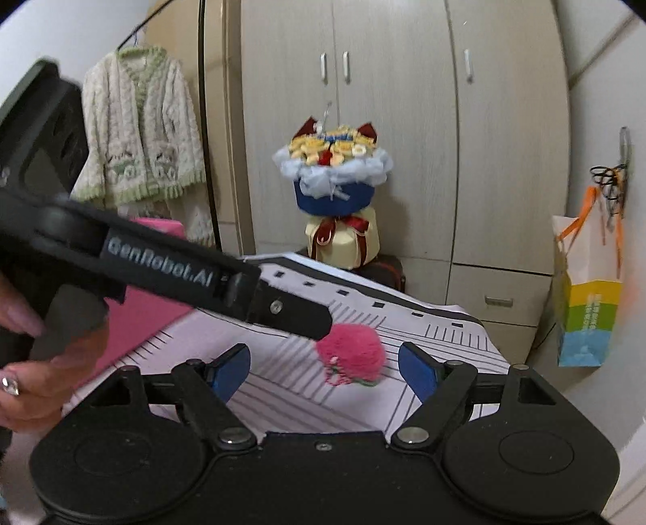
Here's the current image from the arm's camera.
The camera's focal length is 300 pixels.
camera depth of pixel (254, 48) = 31.3 in.
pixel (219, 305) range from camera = 3.7 in.
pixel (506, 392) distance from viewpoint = 2.6 in.
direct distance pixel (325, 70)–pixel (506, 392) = 38.4 in.
